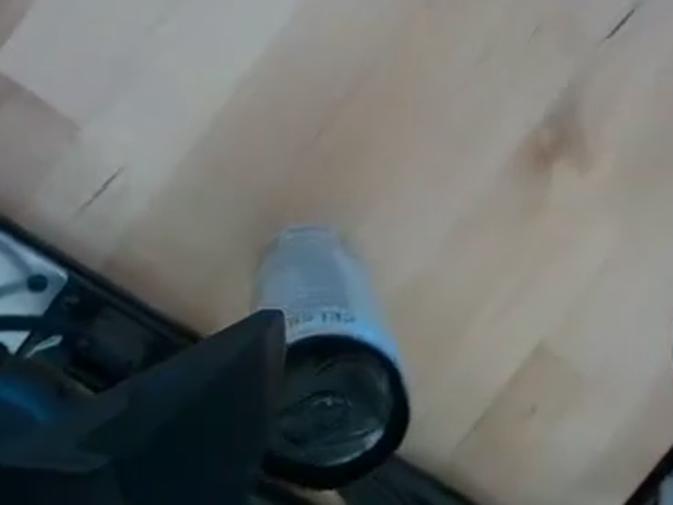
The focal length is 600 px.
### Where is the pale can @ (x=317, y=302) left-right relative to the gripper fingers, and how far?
left by 4.6 centimeters

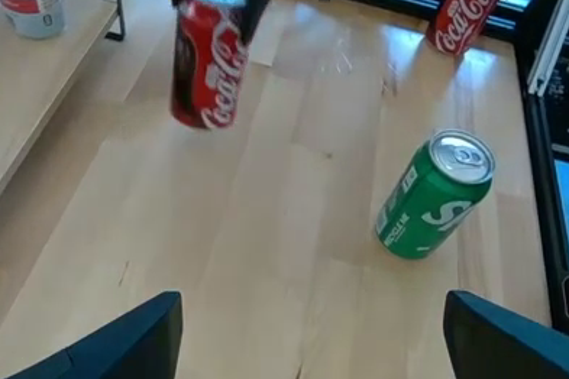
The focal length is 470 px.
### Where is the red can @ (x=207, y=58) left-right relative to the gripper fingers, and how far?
left by 5.9 centimeters

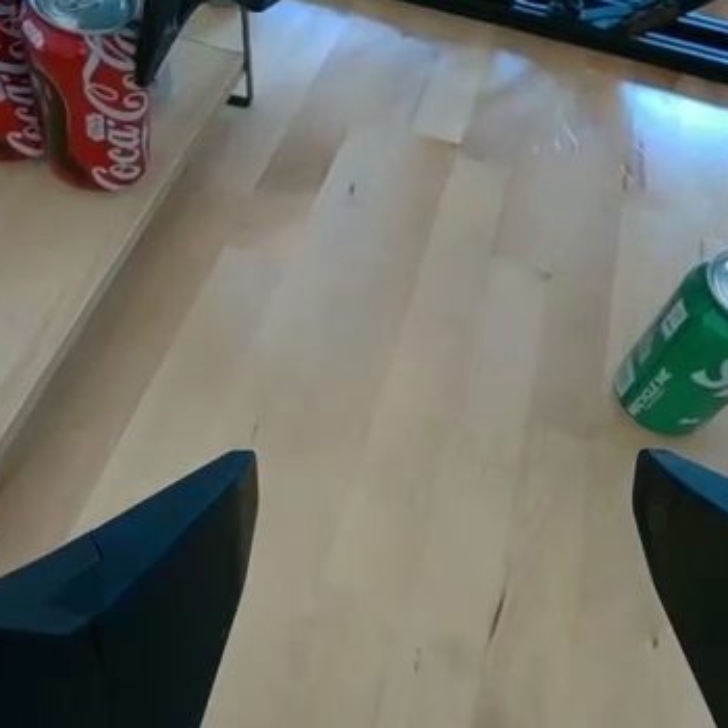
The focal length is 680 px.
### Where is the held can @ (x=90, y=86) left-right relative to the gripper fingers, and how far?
left by 16.7 centimeters

